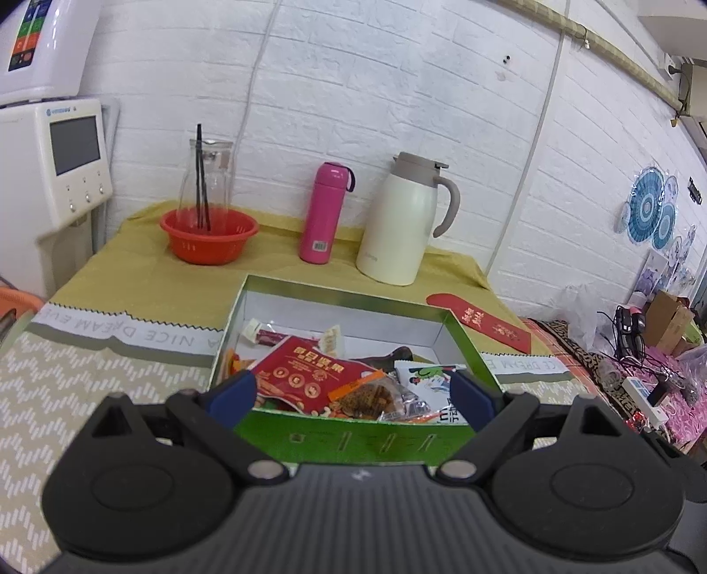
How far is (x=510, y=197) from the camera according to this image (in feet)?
2.49

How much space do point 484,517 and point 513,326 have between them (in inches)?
25.56

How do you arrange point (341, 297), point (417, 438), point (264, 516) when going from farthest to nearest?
1. point (341, 297)
2. point (417, 438)
3. point (264, 516)

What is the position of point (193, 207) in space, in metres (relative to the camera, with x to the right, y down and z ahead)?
(-0.293, -0.148, 0.497)

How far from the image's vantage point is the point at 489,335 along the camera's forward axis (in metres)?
0.57

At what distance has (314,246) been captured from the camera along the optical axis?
2.077 ft

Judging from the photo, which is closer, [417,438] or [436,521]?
[436,521]

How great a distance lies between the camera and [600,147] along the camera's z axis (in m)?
0.73

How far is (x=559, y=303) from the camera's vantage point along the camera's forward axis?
0.99 m

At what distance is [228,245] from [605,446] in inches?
21.36

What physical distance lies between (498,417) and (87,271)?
0.57 m

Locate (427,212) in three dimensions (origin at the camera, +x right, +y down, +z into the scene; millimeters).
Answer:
(121, -157, 611)

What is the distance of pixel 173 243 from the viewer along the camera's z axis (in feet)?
1.60

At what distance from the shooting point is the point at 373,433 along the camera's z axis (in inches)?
9.51

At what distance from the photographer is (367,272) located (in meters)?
0.66

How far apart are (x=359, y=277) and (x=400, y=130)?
323 mm

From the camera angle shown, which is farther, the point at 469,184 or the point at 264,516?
the point at 469,184

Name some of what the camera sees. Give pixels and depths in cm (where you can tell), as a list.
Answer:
- white machine [58,159]
- orange strip [357,385]: 29.7 cm
- glass jug [215,183]
- pink bottle [325,212]: 60.9 cm
- cream thermos jug [404,221]: 61.0 cm
- red packet [305,369]: 31.4 cm
